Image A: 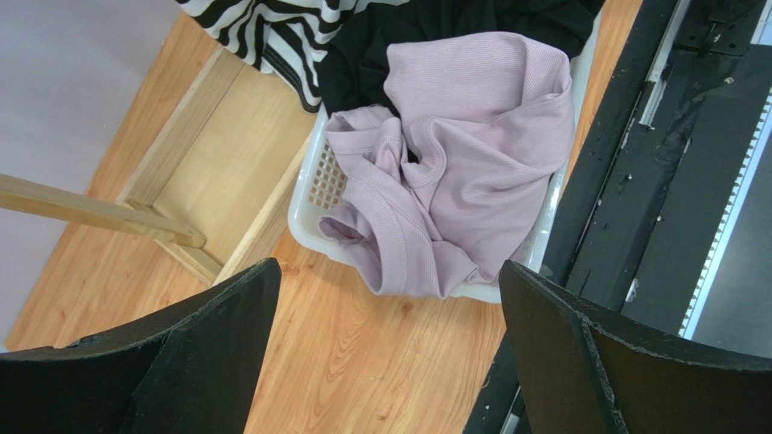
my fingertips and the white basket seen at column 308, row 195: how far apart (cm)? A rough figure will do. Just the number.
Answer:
31
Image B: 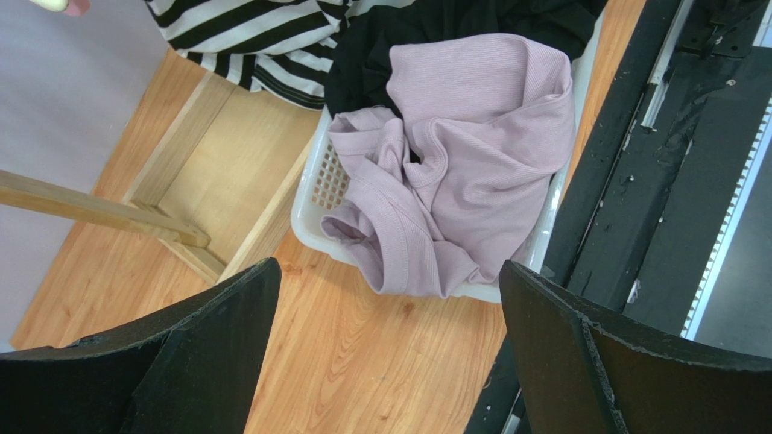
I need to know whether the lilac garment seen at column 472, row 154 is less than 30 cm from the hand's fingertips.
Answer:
yes
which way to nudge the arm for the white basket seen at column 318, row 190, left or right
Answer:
left
